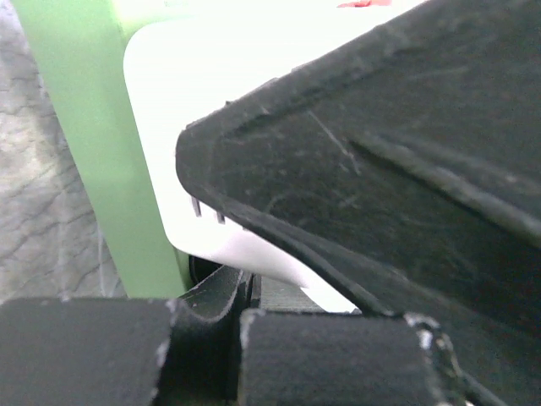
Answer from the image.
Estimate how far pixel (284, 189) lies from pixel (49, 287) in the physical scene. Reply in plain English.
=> Roughly 4.2 inches.
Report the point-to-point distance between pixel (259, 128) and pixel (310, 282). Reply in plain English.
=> That's roughly 1.7 inches.
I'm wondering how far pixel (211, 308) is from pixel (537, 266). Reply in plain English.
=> It comes to 2.3 inches.
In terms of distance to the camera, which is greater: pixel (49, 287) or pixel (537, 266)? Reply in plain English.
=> The more distant is pixel (49, 287).
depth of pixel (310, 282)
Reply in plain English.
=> I'd say 3.0 inches.
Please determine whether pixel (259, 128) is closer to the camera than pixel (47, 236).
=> yes
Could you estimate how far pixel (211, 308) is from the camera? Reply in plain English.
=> I'd estimate 2.9 inches.
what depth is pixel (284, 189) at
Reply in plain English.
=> Maybe 2.0 inches.
